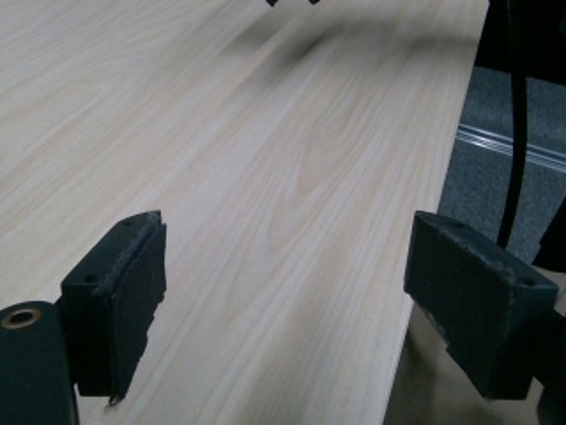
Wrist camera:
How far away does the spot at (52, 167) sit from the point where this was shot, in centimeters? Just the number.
21.2

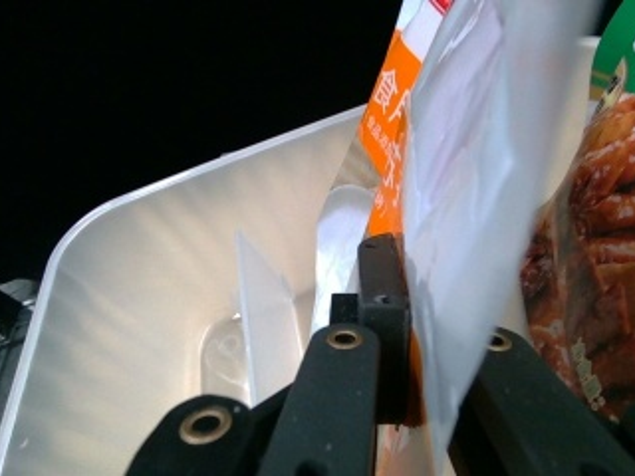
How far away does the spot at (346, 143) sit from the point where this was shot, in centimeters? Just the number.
18.4

